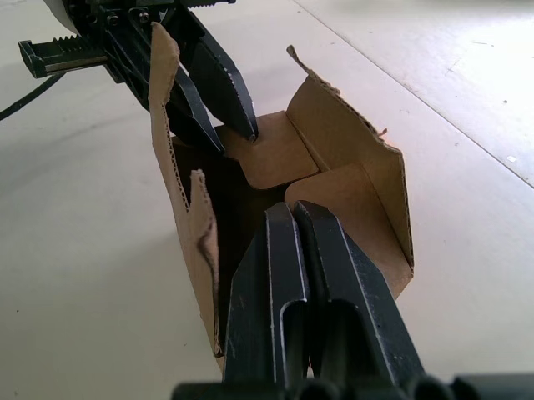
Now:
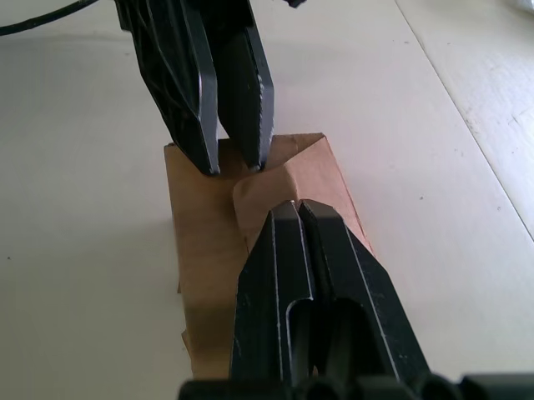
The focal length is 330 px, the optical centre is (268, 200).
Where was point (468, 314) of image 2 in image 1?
[451, 241]
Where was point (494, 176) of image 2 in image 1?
[444, 120]
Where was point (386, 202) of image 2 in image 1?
hidden
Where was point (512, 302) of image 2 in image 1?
[493, 218]
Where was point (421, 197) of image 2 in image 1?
hidden
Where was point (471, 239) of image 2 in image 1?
[437, 177]
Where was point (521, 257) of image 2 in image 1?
[491, 179]
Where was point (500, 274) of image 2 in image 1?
[474, 198]
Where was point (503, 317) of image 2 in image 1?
[487, 234]
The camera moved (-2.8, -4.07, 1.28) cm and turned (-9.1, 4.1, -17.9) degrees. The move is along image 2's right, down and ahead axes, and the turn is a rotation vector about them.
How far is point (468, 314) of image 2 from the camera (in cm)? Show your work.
In image 1: (451, 241)
Lens distortion: small
Without the rotation = (451, 241) rotated by (9.1, -4.1, 17.9) degrees = (406, 236)
Parallax in y = 236 − 314 = -78 px
Pixels from centre = 236 − 200 = 36 px
Depth = (focal length × move down − pixels from centre × move ahead) ÷ parallax = (330 × (-4.07) − 36 × 1.28) ÷ (-78) = (-1343.1 − 46.08) ÷ (-78) = -1389.18 ÷ (-78) = 17.8 cm
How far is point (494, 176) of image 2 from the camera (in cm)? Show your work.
In image 1: (444, 120)
Lens distortion: small
Without the rotation = (444, 120) rotated by (9.1, -4.1, 17.9) degrees = (445, 123)
Parallax in y = 123 − 176 = -53 px
Pixels from centre = 123 − 200 = -77 px
Depth = (focal length × move down − pixels from centre × move ahead) ÷ parallax = (330 × (-4.07) − (-77) × 1.28) ÷ (-53) = (-1343.1 − (-98.56)) ÷ (-53) = -1244.54 ÷ (-53) = 23.5 cm
